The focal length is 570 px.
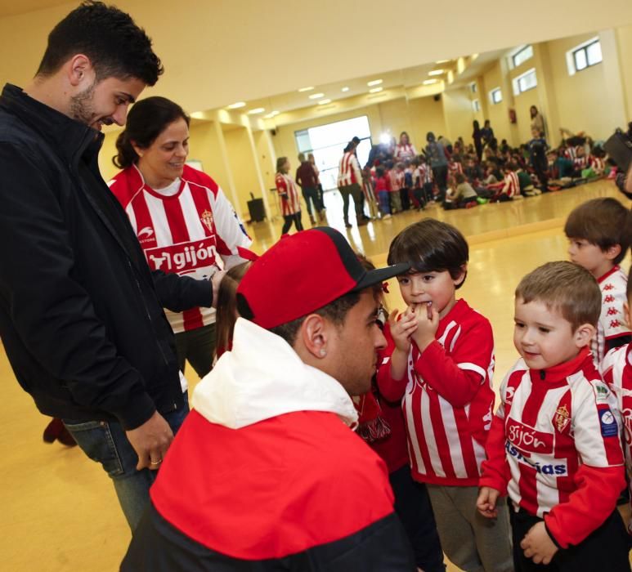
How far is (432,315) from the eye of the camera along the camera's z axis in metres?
1.66

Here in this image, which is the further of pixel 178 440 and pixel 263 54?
pixel 263 54

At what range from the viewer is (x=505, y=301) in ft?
16.1

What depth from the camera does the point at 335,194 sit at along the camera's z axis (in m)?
9.56

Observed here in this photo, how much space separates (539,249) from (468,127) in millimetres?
4801

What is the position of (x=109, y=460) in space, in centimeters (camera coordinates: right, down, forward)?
(-63, 54, 174)

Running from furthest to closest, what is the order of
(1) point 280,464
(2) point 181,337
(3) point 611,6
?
(3) point 611,6 → (2) point 181,337 → (1) point 280,464

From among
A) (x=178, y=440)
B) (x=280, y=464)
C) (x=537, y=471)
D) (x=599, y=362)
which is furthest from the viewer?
(x=599, y=362)

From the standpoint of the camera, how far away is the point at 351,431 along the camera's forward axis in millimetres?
880

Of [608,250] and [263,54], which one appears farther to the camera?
[263,54]

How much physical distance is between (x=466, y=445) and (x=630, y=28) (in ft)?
33.8

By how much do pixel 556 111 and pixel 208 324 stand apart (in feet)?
39.0

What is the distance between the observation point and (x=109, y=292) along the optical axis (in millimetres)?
1547

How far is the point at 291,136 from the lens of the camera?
934 centimetres

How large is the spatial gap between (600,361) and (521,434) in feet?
2.85

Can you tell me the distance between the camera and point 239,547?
0.78 m

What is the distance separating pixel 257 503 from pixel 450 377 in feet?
3.08

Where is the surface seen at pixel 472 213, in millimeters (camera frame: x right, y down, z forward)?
(2939, -1362, 10656)

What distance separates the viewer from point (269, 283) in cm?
108

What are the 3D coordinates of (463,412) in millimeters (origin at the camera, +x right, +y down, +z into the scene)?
(445, 382, 1713)

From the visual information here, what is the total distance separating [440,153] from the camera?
1041cm

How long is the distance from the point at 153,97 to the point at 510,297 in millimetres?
3735
